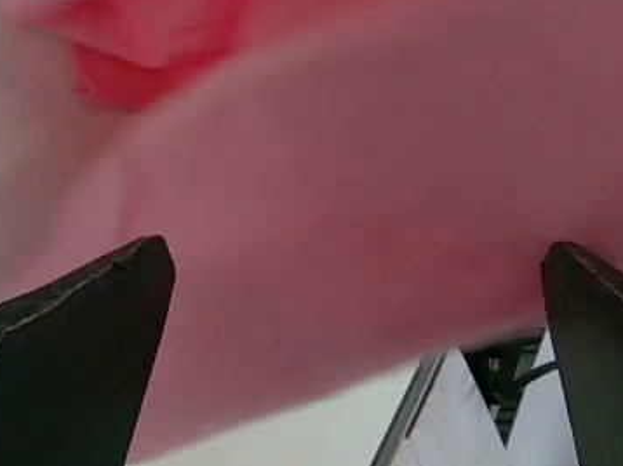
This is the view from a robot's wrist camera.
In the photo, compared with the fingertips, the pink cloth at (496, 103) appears higher.
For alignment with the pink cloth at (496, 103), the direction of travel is right.
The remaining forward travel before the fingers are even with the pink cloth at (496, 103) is 0.03 m.
